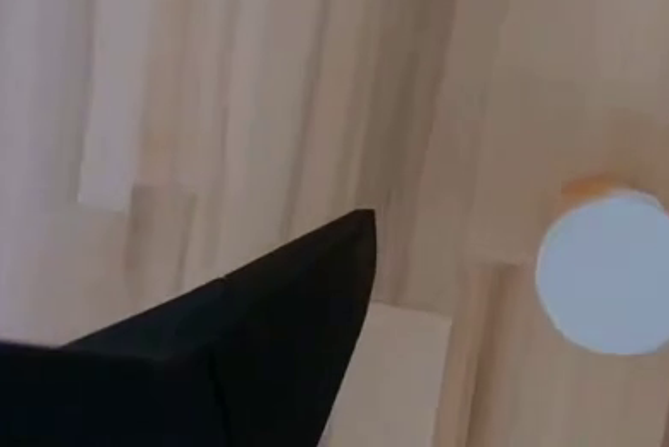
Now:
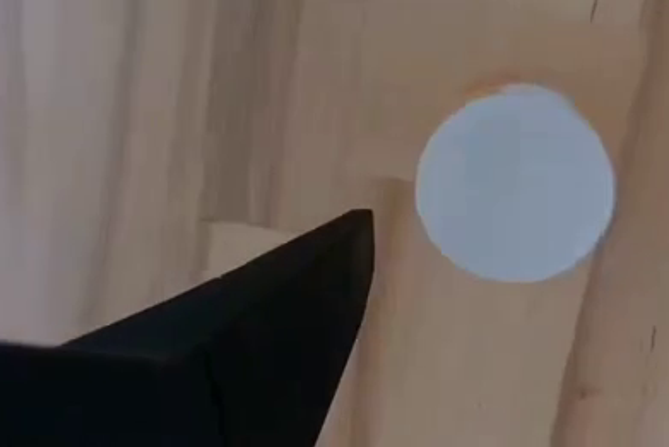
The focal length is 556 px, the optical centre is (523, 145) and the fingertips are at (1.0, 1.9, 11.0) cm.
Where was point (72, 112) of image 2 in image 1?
[255, 201]
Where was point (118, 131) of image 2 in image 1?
[286, 217]
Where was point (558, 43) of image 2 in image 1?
[644, 144]
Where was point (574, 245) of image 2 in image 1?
[668, 321]
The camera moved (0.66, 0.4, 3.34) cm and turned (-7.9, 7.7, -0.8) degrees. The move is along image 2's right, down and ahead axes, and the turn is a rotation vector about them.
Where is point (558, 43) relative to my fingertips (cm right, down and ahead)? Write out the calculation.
Same point in image 1: (644, 144)
Lens distortion: small
With the camera's turn undone = (644, 144) rotated by (7.9, -7.7, 0.8) degrees = (569, 69)
Shift in y = 69 - 43 = 26 px
Pixels from centre = 69 - 145 = -76 px
Depth = (focal length * move down - pixels from centre * move ahead) / shift = (556 * 0.4 - (-76) * 3.34) / 26 = (222.4 - (-253.84)) / 26 = 476.24 / 26 = 18.3 cm
Right of the camera = (x - centre x) * depth / focal length = (558 - 523) * 18.3 / 556 = 1.2 cm
Down from the camera = (y - centre y) * depth / focal length = (43 - 145) * 18.3 / 556 = -3.4 cm
Offset = (right, down, depth) - fingertips = (1.2, -3.4, 18.3) - (1.0, 1.9, 11.0) = (0.2, -5.3, 7.3) cm
Would the fingertips close on that exact spot? no
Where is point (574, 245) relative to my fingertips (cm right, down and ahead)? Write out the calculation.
Same point in image 1: (668, 321)
Lens distortion: small, but there's too little parallax to triangulate reliably
Estimated depth: about 12.5 cm
Right of the camera = (x - centre x) * depth / focal length = (574 - 523) * 12.5 / 556 = 1.1 cm
Down from the camera = (y - centre y) * depth / focal length = (245 - 145) * 12.5 / 556 = 2.2 cm
Offset = (right, down, depth) - fingertips = (1.1, 2.2, 12.5) - (1.0, 1.9, 11.0) = (0.1, 0.3, 1.5) cm
Would the fingertips close on that exact spot? maybe
